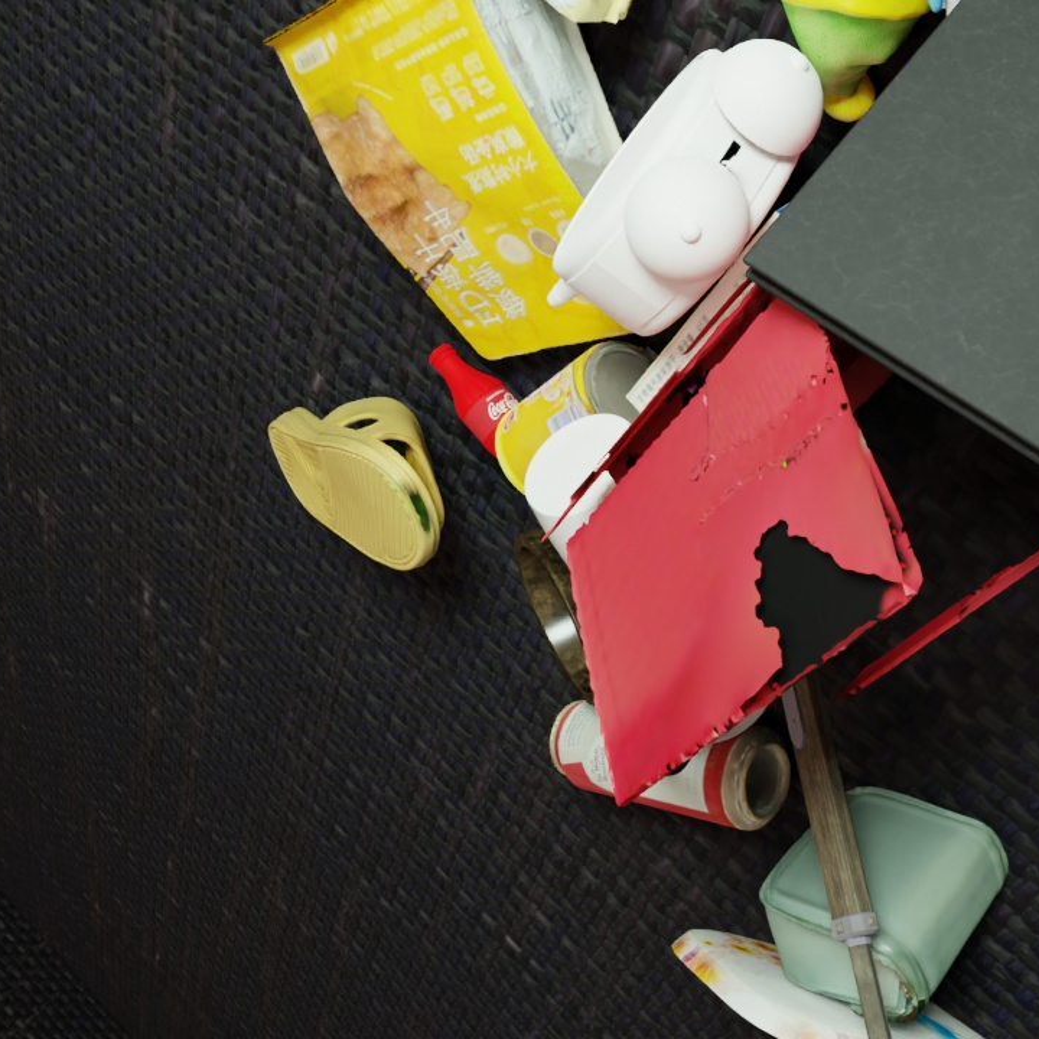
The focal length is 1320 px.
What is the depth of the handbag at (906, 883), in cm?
77.5
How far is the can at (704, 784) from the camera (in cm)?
88.9
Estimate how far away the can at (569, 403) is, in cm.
78.3
